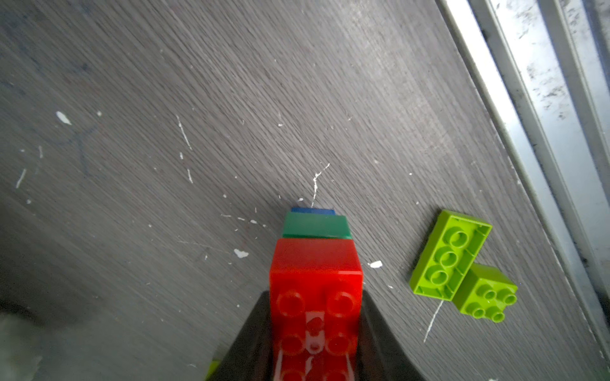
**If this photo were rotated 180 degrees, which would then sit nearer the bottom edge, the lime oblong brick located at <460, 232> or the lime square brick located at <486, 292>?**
The lime oblong brick.

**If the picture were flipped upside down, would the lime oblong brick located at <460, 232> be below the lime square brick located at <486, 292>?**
Yes.

